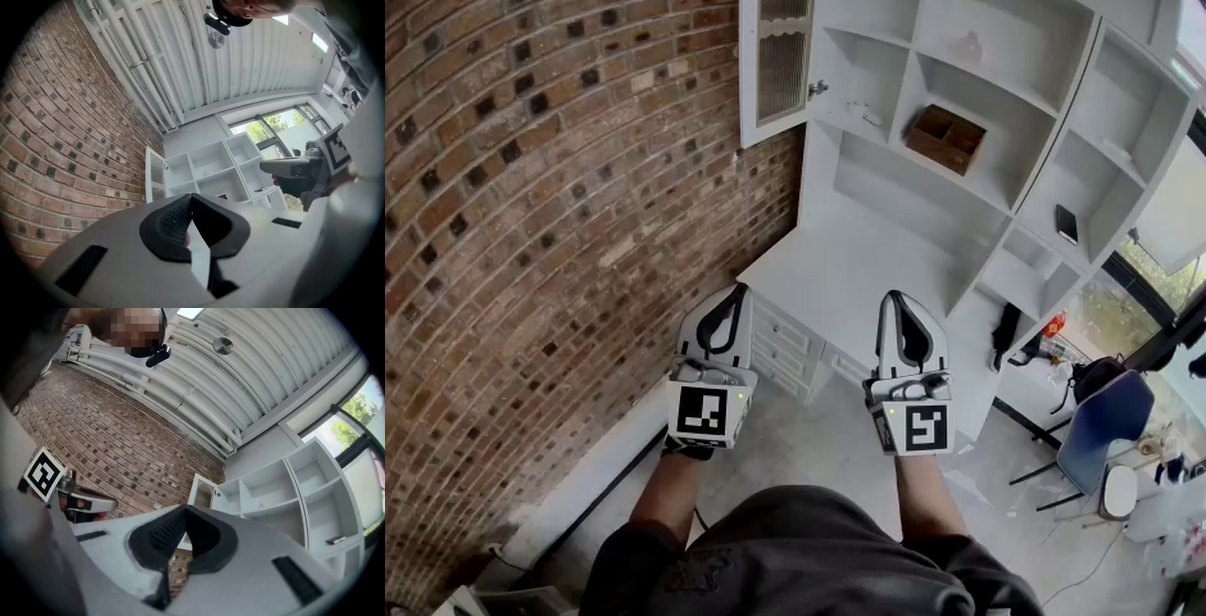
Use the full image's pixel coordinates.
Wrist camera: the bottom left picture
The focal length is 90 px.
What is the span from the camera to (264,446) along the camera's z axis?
1.05m

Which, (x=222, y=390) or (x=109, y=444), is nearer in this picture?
(x=109, y=444)

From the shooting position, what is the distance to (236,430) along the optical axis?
137.6cm

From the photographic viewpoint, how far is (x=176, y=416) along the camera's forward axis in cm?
111.1

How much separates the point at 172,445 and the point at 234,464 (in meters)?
1.00

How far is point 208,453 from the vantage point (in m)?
1.40

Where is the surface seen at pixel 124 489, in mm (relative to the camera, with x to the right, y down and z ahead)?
(-486, 210, 577)

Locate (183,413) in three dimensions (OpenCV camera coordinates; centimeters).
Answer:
(-7.2, -58.3, 105.5)

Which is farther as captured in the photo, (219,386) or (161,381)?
(219,386)

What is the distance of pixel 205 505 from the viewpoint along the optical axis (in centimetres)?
77.3

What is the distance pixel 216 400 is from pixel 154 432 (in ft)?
3.27

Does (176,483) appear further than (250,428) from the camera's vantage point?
No

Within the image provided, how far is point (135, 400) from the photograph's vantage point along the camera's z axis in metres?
1.02

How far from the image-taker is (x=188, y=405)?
1125 mm

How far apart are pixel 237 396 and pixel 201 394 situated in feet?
1.75

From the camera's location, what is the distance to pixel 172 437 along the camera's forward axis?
1106mm

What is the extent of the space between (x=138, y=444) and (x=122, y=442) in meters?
0.15
